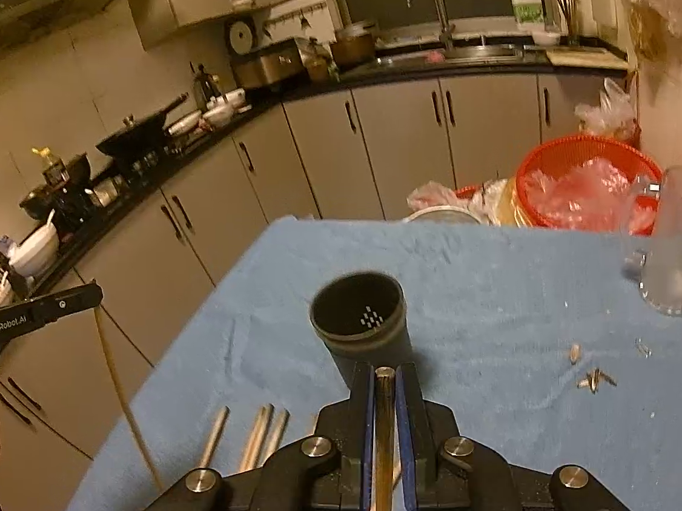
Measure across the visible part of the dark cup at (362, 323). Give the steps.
Real span ≈ 7.3 cm
Edge pixels: (322, 340), (405, 307)
Span in the image = √((405 − 322)² + (340 − 307)²) = 89 px
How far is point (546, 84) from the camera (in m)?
1.10
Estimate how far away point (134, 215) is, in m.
0.95
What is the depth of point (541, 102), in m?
1.16
